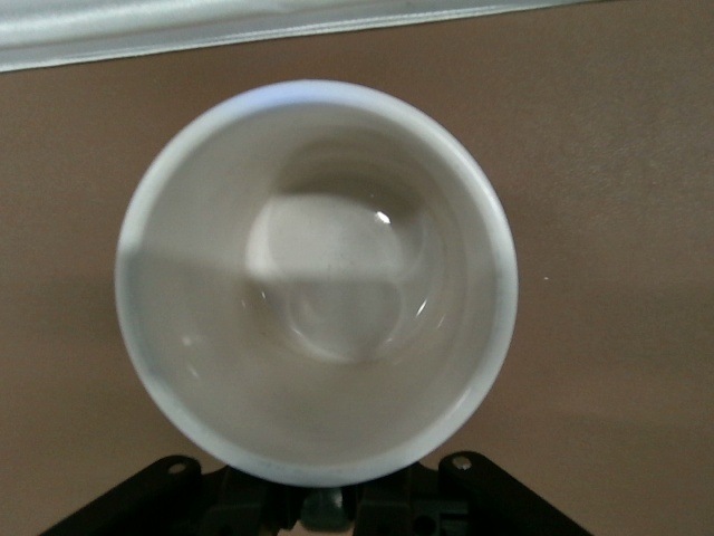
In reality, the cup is 9.8cm wide.
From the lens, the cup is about 17.8cm away.
